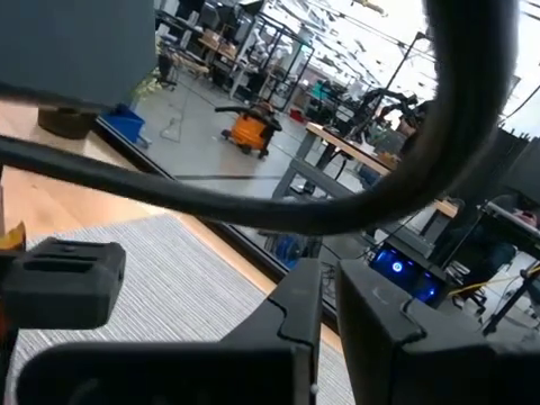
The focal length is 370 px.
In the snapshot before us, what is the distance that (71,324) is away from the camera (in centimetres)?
13.1

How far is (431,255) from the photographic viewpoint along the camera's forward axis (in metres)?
2.599

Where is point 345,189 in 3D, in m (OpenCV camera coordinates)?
(0.592, -0.100, 2.812)

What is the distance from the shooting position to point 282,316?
0.220ft

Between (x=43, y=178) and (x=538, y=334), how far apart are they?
3.997 meters

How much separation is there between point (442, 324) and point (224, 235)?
17.64 inches

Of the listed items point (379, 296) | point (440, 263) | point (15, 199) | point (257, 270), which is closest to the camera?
point (379, 296)

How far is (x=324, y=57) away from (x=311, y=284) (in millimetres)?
5022

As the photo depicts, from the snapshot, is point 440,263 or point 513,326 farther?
point 513,326

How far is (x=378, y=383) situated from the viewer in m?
0.069

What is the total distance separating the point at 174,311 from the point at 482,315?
11.106ft

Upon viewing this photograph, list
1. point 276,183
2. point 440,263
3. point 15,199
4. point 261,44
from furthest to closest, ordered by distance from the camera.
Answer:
point 261,44 > point 276,183 > point 440,263 > point 15,199

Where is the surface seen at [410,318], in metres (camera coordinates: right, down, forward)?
(0.026, 0.021, 0.065)

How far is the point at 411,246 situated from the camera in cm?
245.0

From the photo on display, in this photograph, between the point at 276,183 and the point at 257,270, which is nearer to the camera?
the point at 257,270

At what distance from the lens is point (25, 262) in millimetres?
132

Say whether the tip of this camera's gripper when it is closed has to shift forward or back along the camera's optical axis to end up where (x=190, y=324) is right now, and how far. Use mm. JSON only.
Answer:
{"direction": "forward", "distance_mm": 223}

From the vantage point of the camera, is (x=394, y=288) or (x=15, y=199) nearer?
(x=394, y=288)

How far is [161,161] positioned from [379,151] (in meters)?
1.730

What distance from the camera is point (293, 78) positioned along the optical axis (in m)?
4.889

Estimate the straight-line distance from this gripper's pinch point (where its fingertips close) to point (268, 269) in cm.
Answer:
36.9

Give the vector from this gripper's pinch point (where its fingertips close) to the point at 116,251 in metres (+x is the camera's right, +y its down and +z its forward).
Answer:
(-0.080, 0.001, 0.046)

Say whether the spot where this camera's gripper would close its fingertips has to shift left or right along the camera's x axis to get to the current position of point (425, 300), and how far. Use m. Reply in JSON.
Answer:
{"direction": "right", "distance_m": 0.980}

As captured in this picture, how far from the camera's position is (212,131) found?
177.10 inches

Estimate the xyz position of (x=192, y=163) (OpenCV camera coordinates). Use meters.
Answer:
(-0.674, -0.341, 3.262)

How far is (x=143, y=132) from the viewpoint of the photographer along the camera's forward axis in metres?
3.305

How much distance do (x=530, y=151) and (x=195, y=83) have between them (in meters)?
4.047
